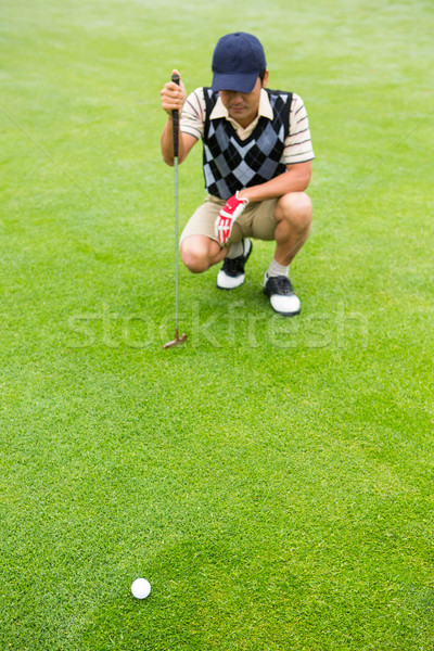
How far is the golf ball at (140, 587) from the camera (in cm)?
165.6
